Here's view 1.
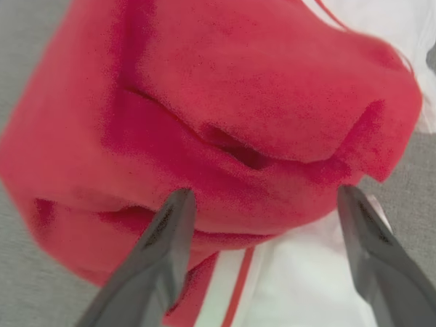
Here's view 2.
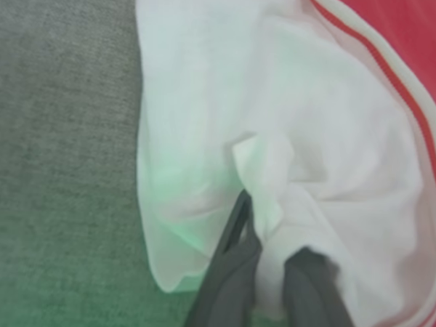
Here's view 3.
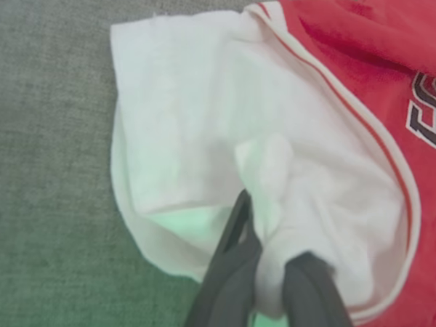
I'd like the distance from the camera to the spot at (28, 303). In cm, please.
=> approx. 9.6 cm
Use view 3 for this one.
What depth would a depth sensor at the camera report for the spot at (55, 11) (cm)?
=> approx. 11.8 cm
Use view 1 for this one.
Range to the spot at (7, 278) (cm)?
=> approx. 24.3 cm
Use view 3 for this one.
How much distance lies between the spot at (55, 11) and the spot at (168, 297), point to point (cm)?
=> approx. 9.5 cm
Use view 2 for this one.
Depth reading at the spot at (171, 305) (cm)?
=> approx. 9.7 cm
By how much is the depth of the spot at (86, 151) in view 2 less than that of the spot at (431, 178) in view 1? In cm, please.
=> 10.7 cm
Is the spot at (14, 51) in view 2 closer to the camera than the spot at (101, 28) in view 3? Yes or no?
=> yes
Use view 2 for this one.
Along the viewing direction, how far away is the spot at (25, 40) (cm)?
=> approx. 10.1 cm
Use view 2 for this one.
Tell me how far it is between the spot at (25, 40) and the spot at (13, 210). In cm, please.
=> approx. 4.5 cm
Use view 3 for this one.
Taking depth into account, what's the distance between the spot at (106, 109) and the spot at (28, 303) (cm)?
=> approx. 5.5 cm
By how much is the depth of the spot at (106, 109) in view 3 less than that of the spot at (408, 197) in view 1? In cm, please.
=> 9.4 cm
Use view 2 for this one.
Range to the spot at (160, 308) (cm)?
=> approx. 9.6 cm
